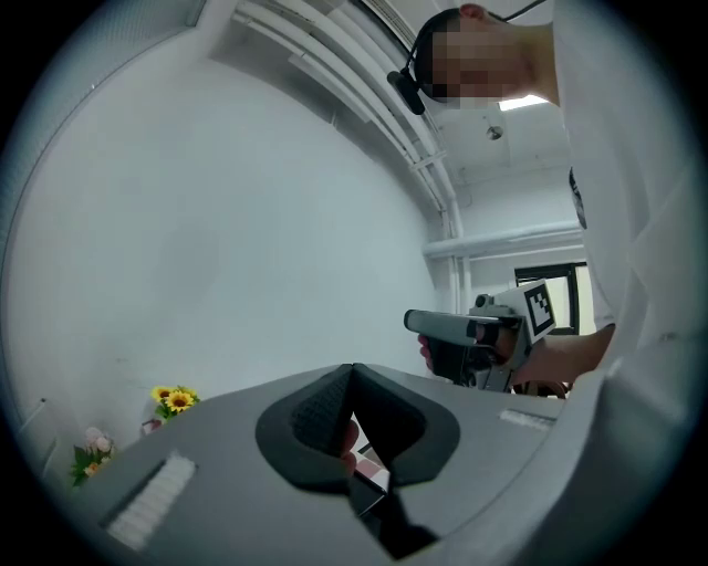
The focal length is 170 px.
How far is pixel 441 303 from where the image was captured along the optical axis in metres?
2.06

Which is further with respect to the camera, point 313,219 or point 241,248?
point 313,219

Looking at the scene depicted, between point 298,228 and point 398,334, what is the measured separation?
3.894ft

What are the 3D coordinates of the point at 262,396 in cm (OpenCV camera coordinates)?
(-4.3, 5.4, 6.3)

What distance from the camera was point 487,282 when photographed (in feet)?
5.87

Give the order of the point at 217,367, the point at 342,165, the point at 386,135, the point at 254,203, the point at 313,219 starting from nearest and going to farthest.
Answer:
the point at 217,367, the point at 254,203, the point at 313,219, the point at 342,165, the point at 386,135

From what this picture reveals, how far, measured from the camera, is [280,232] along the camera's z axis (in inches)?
28.54

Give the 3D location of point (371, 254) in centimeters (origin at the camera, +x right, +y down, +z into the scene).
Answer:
(11.8, -20.0, 120.0)

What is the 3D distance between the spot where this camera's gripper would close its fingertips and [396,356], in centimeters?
146.8

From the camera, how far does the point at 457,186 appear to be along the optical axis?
6.537 feet

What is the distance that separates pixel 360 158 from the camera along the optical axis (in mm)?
1165

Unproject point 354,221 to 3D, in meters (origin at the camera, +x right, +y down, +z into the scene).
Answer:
(-0.002, -0.410, 1.089)

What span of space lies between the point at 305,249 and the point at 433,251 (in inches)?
64.50

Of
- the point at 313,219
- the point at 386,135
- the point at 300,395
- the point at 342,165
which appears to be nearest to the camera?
the point at 300,395

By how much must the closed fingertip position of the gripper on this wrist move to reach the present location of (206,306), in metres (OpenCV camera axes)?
(-0.559, 0.038, 0.387)

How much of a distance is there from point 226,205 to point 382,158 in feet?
4.81

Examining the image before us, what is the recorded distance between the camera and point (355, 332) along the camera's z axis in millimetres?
1052

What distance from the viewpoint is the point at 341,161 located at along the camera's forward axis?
101.9 centimetres

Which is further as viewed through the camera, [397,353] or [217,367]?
[397,353]

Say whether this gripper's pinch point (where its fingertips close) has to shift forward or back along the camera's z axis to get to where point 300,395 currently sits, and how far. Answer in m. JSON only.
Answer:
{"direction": "back", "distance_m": 0.042}

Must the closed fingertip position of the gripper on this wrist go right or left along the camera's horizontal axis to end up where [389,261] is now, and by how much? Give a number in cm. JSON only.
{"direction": "right", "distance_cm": 28.5}

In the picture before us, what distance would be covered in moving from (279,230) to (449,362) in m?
0.79

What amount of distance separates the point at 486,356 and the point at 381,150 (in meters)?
1.87

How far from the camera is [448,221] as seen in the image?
199.8 cm

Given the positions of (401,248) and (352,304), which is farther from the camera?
(401,248)

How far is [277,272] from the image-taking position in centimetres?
71.2

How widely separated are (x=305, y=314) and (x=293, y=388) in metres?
0.77
